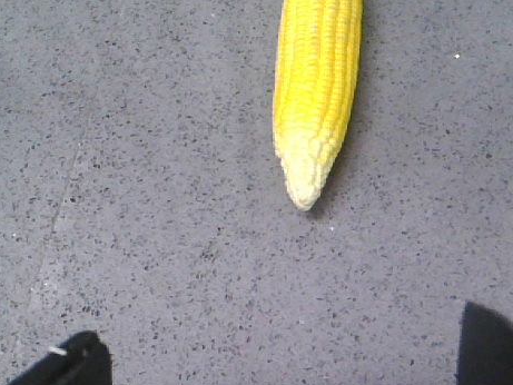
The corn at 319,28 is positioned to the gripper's right.
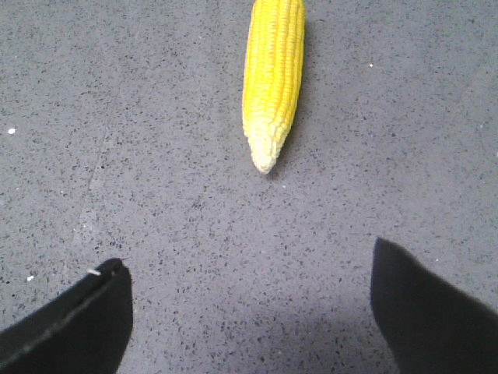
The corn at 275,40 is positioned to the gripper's right.
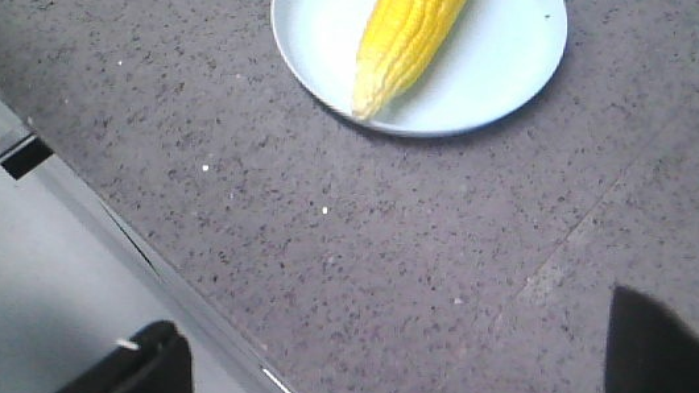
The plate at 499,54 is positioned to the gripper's right.
